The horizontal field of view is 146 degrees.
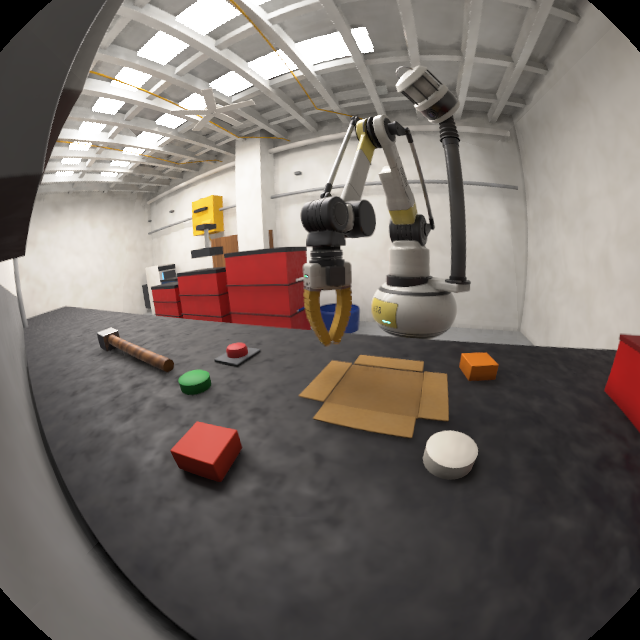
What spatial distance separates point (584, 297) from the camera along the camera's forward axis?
56.67 inches

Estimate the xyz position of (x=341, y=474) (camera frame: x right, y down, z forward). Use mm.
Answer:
(26, 187, 264)

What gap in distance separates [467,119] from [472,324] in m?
3.293

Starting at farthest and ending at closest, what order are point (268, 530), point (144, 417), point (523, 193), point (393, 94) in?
point (523, 193)
point (393, 94)
point (144, 417)
point (268, 530)

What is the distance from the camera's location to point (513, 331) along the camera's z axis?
3.160 m

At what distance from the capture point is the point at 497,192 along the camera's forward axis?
2.736 meters

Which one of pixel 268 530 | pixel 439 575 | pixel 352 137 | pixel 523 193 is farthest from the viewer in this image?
pixel 352 137

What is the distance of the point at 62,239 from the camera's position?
10.846 ft

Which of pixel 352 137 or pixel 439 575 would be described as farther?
pixel 352 137

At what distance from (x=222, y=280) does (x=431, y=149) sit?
12.142ft

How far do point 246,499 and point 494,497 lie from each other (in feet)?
0.930

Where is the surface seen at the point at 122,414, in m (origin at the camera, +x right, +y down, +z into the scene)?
(-0.380, 0.182, 0.355)

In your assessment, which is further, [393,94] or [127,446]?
[393,94]

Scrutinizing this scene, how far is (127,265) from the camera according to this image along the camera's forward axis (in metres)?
5.164

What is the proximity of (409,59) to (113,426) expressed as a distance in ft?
11.349

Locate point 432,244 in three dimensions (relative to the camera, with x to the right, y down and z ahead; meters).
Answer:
(1.675, -1.124, 3.375)

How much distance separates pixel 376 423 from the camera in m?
0.347

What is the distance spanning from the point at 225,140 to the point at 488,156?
171.40 inches

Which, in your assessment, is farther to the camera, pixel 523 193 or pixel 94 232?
pixel 94 232

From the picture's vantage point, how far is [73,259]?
3.678 m

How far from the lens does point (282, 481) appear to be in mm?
256

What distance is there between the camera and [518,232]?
277.2cm

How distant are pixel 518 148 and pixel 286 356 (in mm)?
4477
